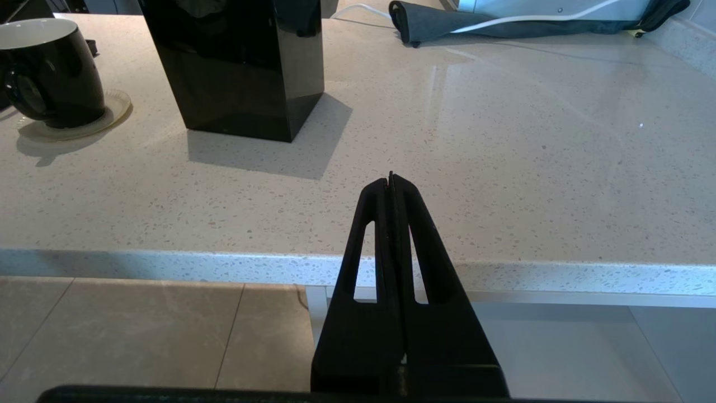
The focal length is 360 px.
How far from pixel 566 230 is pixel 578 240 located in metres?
0.012

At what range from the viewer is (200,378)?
1.073 m

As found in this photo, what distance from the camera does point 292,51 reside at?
349 millimetres

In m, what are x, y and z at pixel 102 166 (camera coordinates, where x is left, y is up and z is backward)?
(0.260, 0.039, -0.361)

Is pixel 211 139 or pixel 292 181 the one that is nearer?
pixel 292 181

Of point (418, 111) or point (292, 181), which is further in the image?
point (418, 111)

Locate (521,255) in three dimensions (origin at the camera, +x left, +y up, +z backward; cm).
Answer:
(-13.1, -4.1, -29.0)

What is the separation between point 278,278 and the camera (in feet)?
0.985

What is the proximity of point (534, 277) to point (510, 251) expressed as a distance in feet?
0.101

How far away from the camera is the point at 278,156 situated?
0.376m

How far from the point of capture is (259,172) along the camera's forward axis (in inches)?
14.01

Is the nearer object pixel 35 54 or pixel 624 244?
pixel 624 244

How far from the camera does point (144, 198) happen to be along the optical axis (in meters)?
0.328

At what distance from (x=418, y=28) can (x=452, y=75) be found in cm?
13.1

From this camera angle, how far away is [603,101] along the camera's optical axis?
0.471 metres

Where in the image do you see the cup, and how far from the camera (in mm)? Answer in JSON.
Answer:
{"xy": [50, 67], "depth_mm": 356}

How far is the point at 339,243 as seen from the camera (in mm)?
294

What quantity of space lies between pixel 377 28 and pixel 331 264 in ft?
1.698
